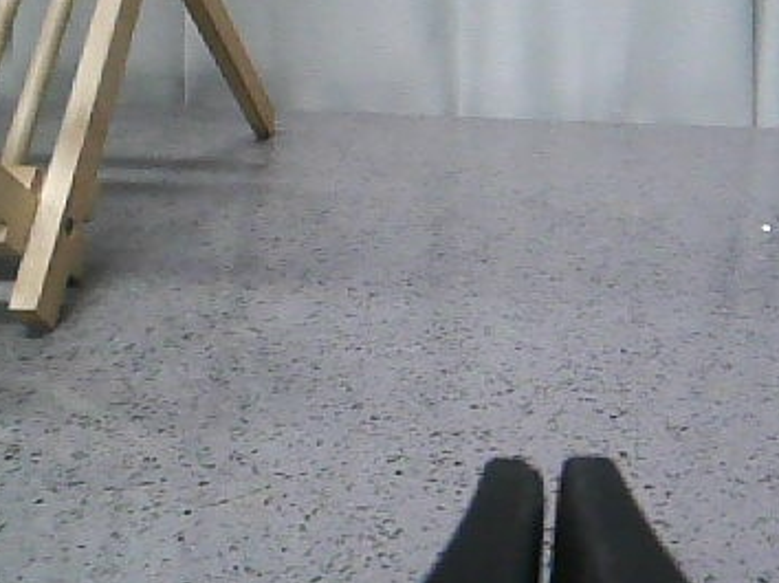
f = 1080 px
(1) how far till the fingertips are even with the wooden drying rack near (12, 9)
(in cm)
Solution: 37.2 centimeters
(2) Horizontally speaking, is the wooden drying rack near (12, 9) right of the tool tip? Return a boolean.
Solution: false
